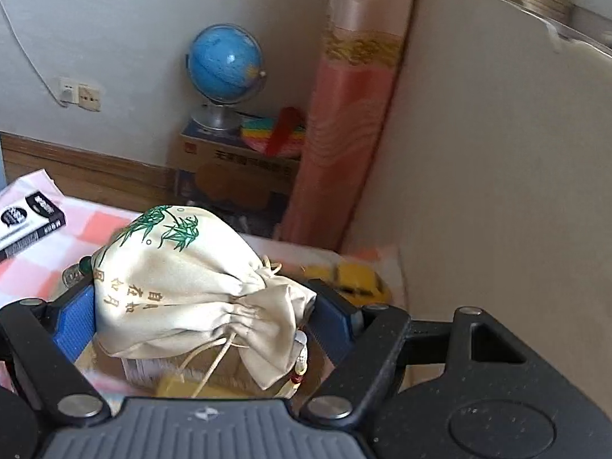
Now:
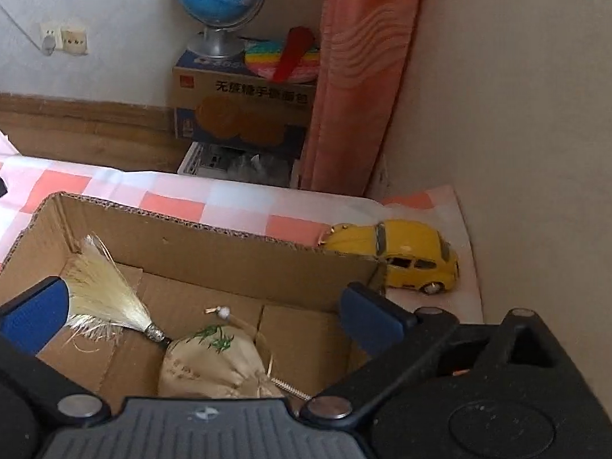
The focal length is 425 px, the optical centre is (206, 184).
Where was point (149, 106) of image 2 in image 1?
[150, 164]
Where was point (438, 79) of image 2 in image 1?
[396, 164]
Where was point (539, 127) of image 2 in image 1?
[450, 203]
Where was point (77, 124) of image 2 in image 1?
[82, 173]
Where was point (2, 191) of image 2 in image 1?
[62, 223]
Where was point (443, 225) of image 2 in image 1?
[383, 270]
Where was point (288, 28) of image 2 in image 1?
[279, 108]
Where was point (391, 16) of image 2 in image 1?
[365, 109]
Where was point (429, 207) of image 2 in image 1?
[376, 259]
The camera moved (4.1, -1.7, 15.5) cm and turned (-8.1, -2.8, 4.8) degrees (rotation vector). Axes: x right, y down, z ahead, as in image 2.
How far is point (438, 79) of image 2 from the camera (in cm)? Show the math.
In image 1: (396, 164)
Lens distortion: too large to triangulate
Estimated depth ≈ 48.7 cm
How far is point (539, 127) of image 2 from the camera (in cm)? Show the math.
In image 1: (450, 203)
Lens distortion: too large to triangulate
Estimated depth ≈ 23.8 cm
